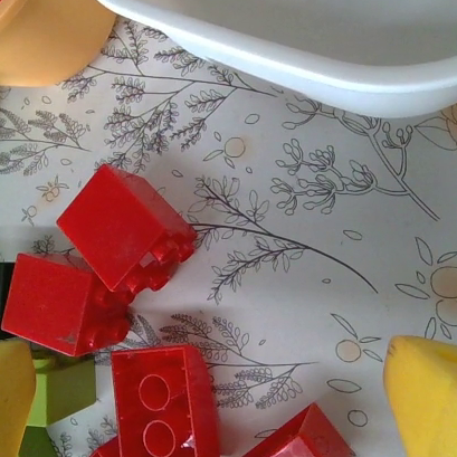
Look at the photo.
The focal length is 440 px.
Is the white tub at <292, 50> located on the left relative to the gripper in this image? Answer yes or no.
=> no
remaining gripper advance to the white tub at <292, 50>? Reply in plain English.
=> The fingertips would draw even with the white tub at <292, 50> after a forward move of 4.7cm.
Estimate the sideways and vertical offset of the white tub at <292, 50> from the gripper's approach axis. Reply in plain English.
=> To center the white tub at <292, 50> on the tool axis, the gripper moves 2.2cm to the right and 5.8cm up.
